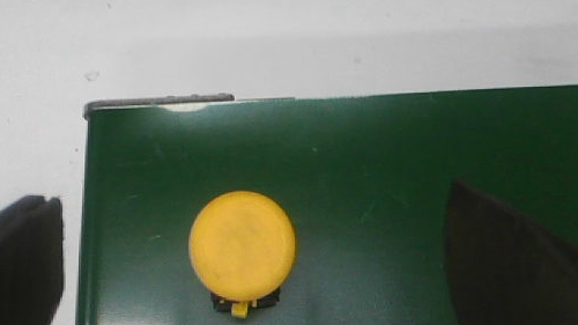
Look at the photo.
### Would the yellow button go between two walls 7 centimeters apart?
yes

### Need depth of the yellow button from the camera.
22.8 centimeters

